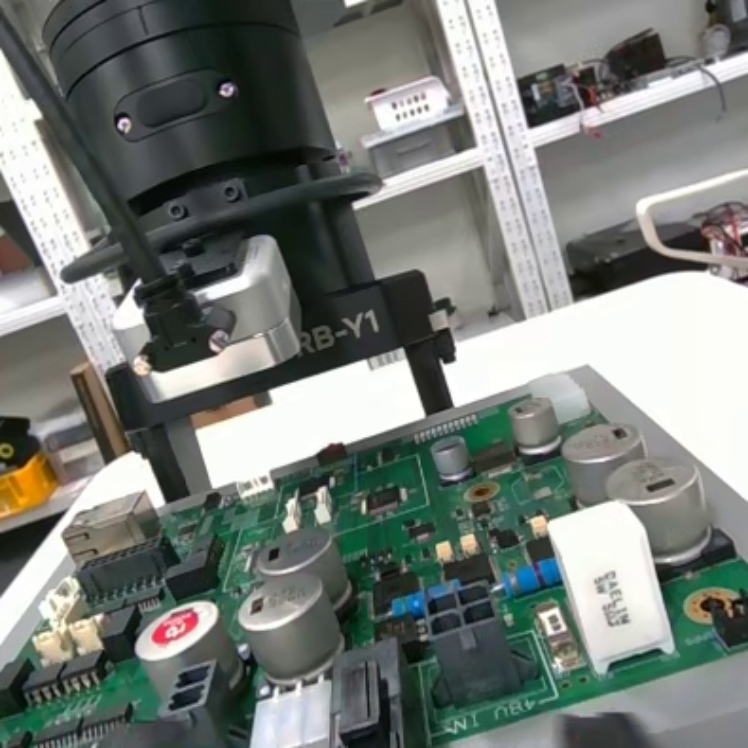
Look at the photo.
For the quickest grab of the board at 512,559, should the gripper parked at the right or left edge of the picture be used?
Right.
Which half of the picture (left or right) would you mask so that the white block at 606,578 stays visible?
Left.
